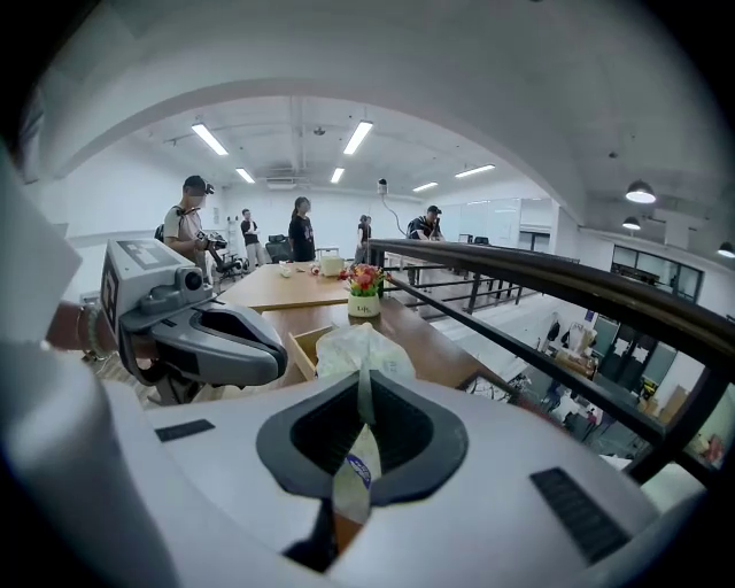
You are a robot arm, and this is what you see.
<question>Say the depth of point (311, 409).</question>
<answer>About 2.4 in.</answer>
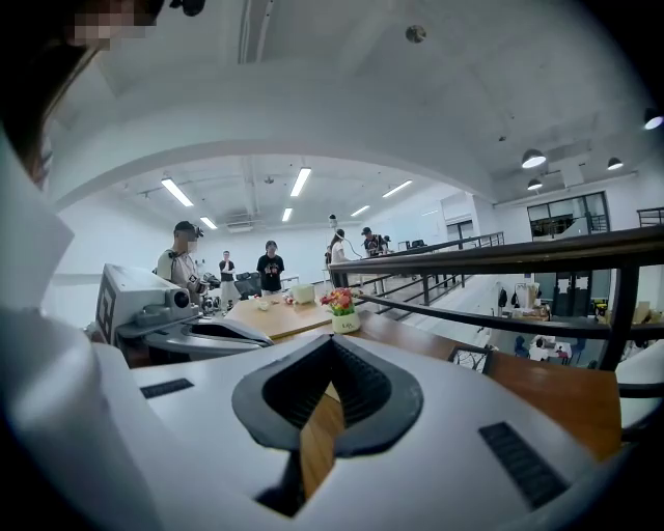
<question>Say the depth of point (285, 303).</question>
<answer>About 50.1 in.</answer>
